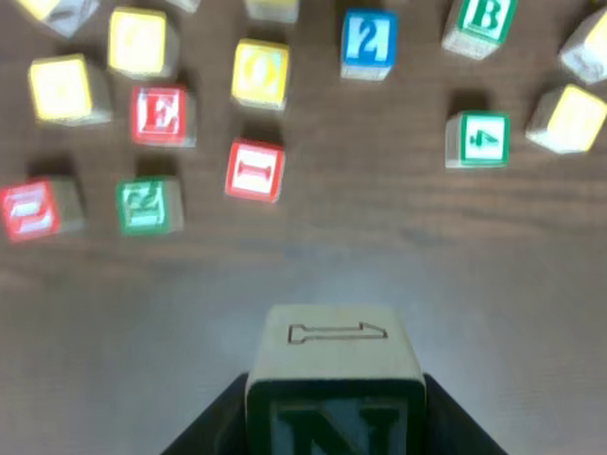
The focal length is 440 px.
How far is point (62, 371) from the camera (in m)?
0.297
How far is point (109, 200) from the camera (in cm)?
28.3
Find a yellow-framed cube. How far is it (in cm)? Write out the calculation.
Location: (66, 81)
Opposite edges: (65, 57), (73, 124)
Apparent size = √((73 − 65)² + (124 − 57)²) = 67 px
Real size ≈ 3.6 cm
Distance = focal length × real size ÷ apparent size = 440 × 3.6 ÷ 67 = 23.6 cm
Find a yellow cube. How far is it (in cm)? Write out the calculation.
Location: (262, 61)
Opposite edges: (256, 105), (265, 42)
Apparent size = √((265 − 256)² + (105 − 42)²) = 64 px
Real size ≈ 3.5 cm
Distance = focal length × real size ÷ apparent size = 440 × 3.5 ÷ 64 = 24.1 cm
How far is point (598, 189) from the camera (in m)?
0.299
